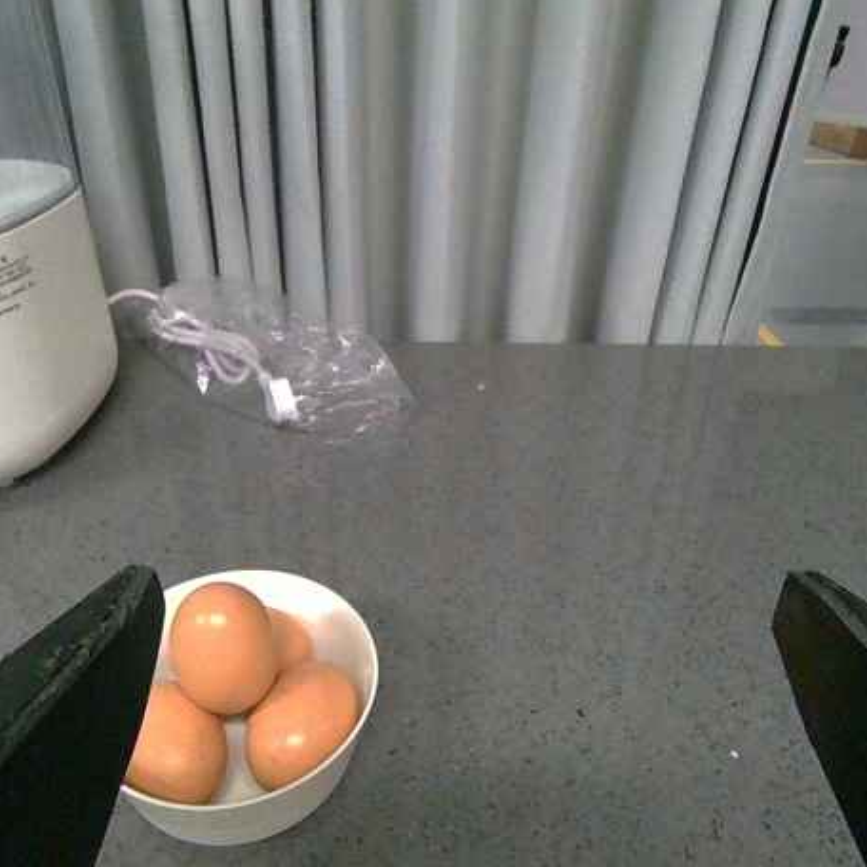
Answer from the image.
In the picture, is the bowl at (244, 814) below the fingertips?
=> yes
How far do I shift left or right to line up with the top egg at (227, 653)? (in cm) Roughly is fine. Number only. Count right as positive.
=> -7
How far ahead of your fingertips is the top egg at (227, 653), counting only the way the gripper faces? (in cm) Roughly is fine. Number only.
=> 12
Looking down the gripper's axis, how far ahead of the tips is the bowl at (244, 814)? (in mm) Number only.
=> 81
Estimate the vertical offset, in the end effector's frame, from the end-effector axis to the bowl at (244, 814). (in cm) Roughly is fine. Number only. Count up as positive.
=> -18
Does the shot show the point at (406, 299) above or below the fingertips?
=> above
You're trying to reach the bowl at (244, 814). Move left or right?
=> left
